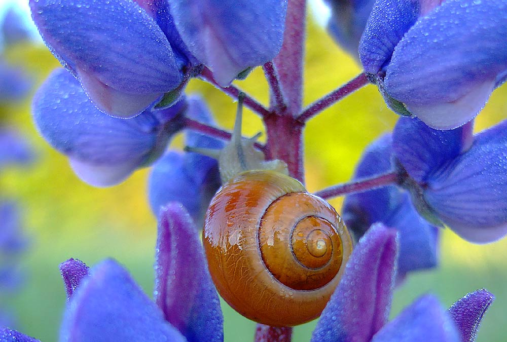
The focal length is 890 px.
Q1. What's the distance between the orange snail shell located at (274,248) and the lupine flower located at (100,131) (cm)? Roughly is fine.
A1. They're about 3cm apart.

